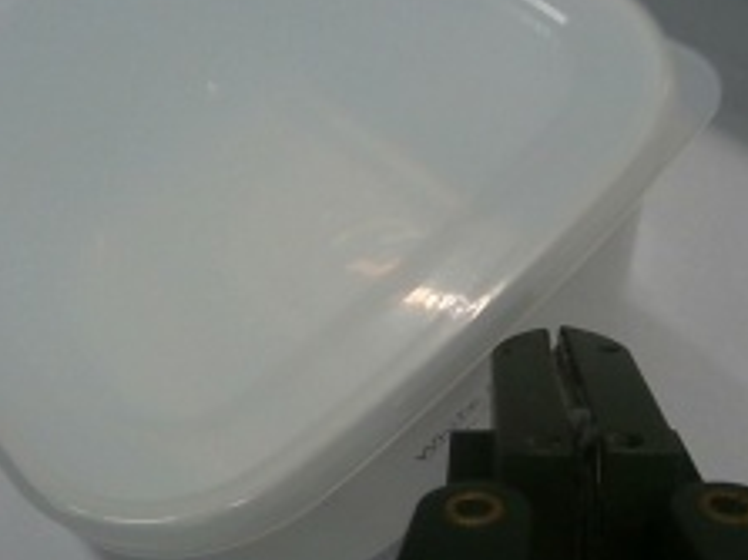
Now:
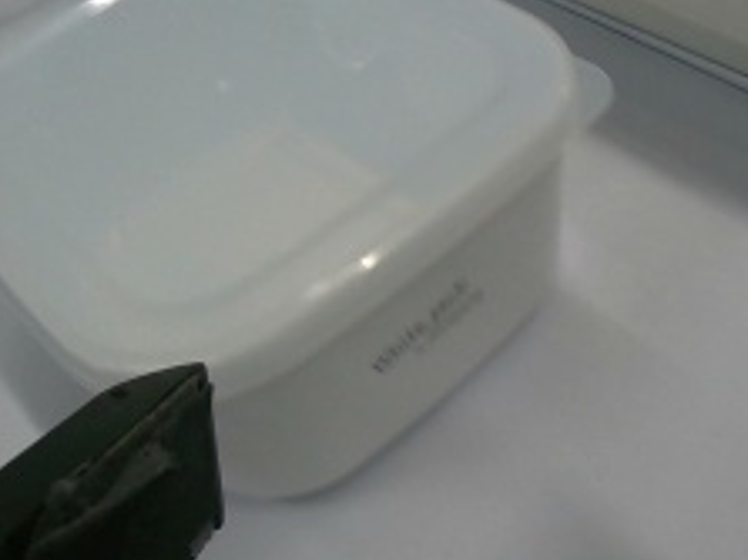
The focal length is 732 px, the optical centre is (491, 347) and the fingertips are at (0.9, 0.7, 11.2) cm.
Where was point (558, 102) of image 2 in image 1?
[656, 110]
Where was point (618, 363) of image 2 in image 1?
[699, 402]
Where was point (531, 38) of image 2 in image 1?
[618, 20]
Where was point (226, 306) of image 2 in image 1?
[248, 418]
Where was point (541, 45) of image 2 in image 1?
[630, 29]
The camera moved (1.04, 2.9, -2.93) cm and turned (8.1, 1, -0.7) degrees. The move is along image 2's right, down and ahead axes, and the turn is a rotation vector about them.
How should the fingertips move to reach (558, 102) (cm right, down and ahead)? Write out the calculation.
Same point in image 1: (656, 110)
Lens distortion: small
Without the rotation = (656, 110) rotated by (-8.1, -1, 0.7) degrees = (639, 223)
Disparity in y = 223 - 102 = 121 px
Pixels from centre = 223 - 347 = -124 px
Depth = (focal length * move down - pixels from centre * move ahead) / disparity = (732 * 2.9 - (-124) * (-2.93)) / 121 = (2122.8 - 363.32) / 121 = 1759.48 / 121 = 14.5 cm
Right of the camera = (x - centre x) * depth / focal length = (558 - 491) * 14.5 / 732 = 1.3 cm
Down from the camera = (y - centre y) * depth / focal length = (102 - 347) * 14.5 / 732 = -4.9 cm
Offset = (right, down, depth) - fingertips = (1.3, -4.9, 14.5) - (0.9, 0.7, 11.2) = (0.4, -5.6, 3.3) cm
Would the fingertips close on that exact spot? no
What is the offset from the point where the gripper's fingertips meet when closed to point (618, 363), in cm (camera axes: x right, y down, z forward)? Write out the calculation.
Same point in image 1: (699, 402)
Lens distortion: small
Without the rotation = (699, 402) rotated by (-8.1, -1, 0.7) degrees = (688, 510)
Disparity in y = 510 - 363 = 147 px
Pixels from centre = 510 - 347 = 163 px
Depth = (focal length * move down - pixels from centre * move ahead) / disparity = (732 * 2.9 - 163 * (-2.93)) / 147 = (2122.8 - (-477.59)) / 147 = 2600.39 / 147 = 17.7 cm
Right of the camera = (x - centre x) * depth / focal length = (618 - 491) * 17.7 / 732 = 3.1 cm
Down from the camera = (y - centre y) * depth / focal length = (363 - 347) * 17.7 / 732 = 0.4 cm
Offset = (right, down, depth) - fingertips = (3.1, 0.4, 17.7) - (0.9, 0.7, 11.2) = (2.2, -0.3, 6.5) cm
Would the fingertips close on that exact spot? no
